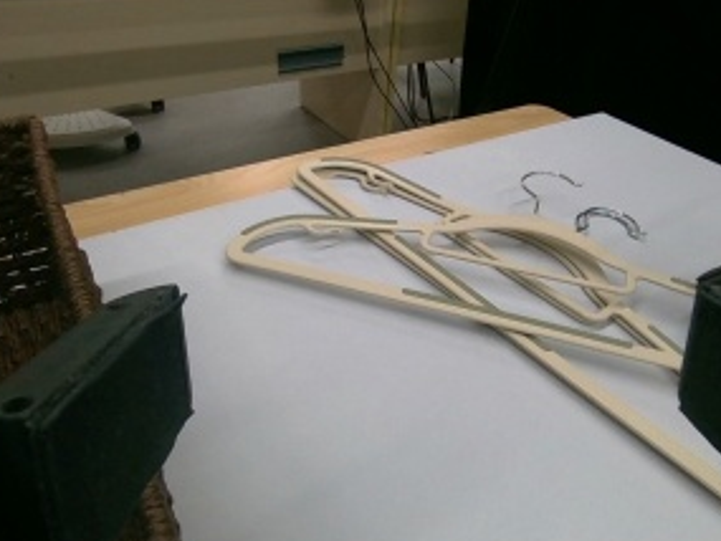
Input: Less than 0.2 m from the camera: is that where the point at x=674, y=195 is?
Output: no
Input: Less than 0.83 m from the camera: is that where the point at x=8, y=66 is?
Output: no
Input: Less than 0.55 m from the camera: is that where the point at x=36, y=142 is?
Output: yes
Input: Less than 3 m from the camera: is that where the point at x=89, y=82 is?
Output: yes
